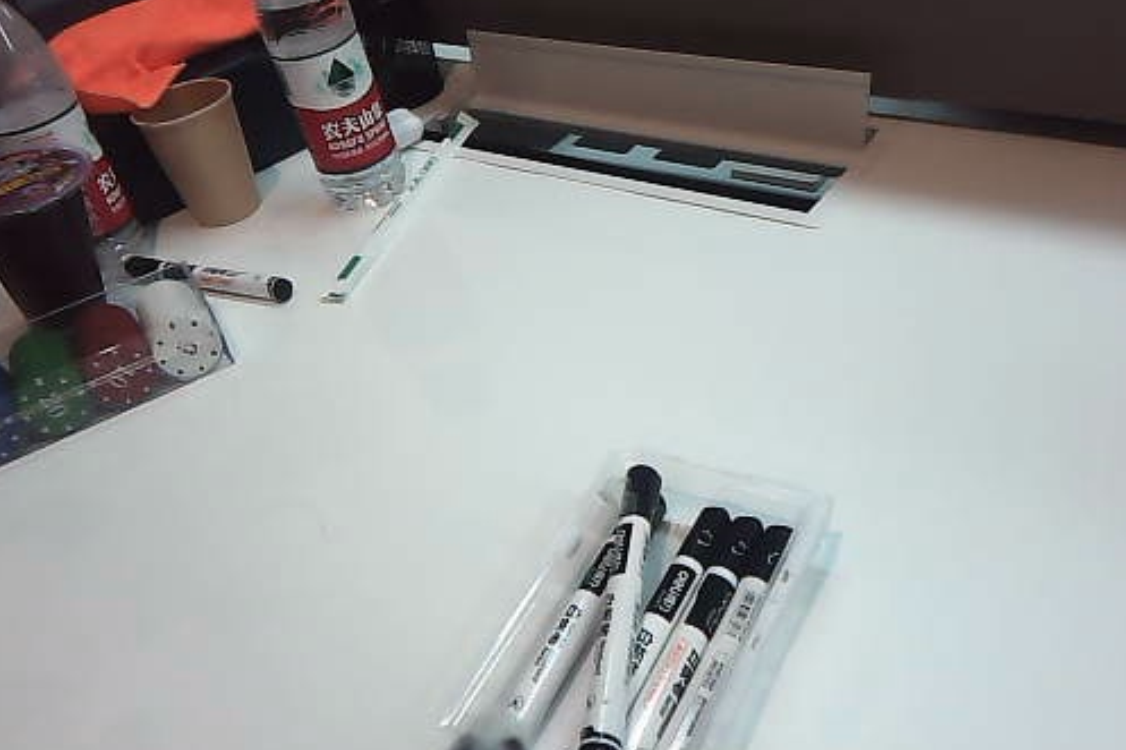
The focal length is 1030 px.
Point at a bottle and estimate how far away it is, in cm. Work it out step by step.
Position in the image: (306, 21)
Endpoints: (274, 57), (355, 28)
Apparent size = sqrt((355 - 274)**2 + (57 - 28)**2) = 86 px
True size ~ 5.9 cm
Distance = focal length * true size / apparent size = 1030 * 5.9 / 86 = 70.7 cm
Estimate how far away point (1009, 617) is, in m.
0.421
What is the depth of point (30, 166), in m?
0.657
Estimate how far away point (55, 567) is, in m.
0.534
